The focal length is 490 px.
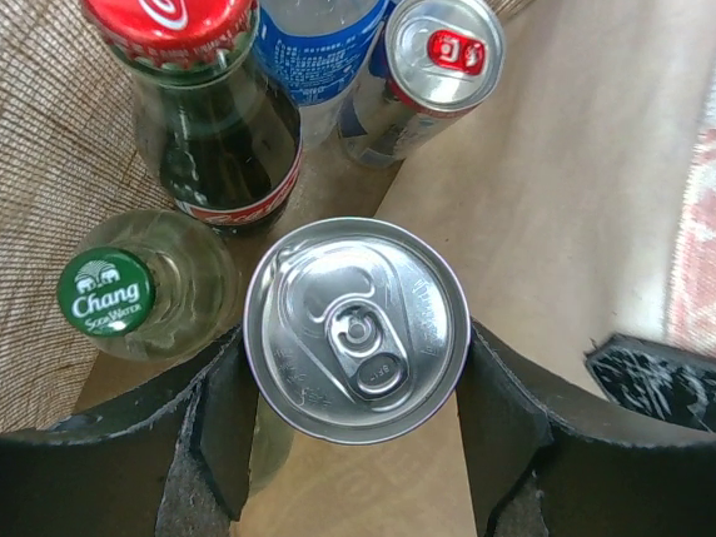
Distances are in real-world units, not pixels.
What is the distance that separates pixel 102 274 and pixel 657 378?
0.494 ft

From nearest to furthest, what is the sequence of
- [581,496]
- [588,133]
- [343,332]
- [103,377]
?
[581,496] < [343,332] < [588,133] < [103,377]

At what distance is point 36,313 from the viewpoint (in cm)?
19.9

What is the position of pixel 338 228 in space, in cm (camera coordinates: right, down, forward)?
(-0.5, -1.0, 11.8)

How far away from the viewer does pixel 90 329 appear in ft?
0.46

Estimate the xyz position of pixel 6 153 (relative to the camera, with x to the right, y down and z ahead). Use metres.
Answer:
(-0.105, -0.034, 0.146)

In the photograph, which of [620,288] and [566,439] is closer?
[566,439]

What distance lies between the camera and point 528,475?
7.8cm

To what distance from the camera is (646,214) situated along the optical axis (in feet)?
0.43

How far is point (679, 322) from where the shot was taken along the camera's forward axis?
116 mm

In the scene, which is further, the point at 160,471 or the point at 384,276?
the point at 384,276

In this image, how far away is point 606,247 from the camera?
0.474ft

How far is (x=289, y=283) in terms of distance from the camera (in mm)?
116

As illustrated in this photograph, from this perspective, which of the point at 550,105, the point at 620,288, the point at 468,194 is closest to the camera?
the point at 620,288

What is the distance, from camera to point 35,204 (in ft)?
0.56

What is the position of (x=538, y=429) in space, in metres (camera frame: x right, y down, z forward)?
(0.027, 0.024, 0.074)

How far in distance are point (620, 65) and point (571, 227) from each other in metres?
0.06

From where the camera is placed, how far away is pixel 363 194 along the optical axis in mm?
323

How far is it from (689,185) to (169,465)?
130 millimetres

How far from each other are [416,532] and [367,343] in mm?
98

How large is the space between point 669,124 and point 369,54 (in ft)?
0.40

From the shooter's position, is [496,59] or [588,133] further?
[496,59]

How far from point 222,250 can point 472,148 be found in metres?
0.14
